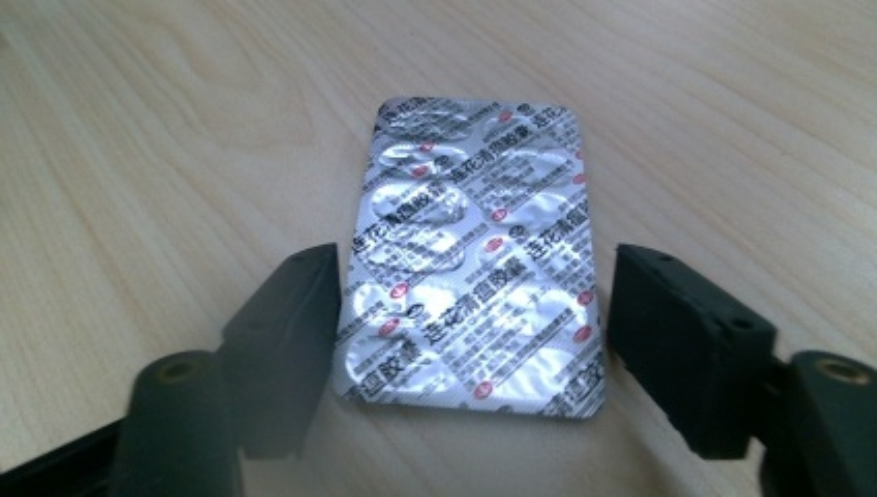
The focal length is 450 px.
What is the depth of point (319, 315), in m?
0.080
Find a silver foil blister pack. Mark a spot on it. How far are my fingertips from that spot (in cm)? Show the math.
Where the fingertips would meet: at (473, 282), depth ~ 11.2 cm
Silver foil blister pack: at (470, 324), depth ~ 9.8 cm
Forward = object depth - fingertip depth = 9.8 - 11.2 = -1.4 cm
Right of the fingertips ~ -0.2 cm
Down from the fingertips ~ 0.8 cm
Straight-line distance = sqrt(forward**2 + right**2 + down**2) = sqrt((-1.4)**2 + (-0.2)**2 + 0.8**2) = 1.6 cm
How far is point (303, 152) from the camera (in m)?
0.132
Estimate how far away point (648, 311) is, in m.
0.079
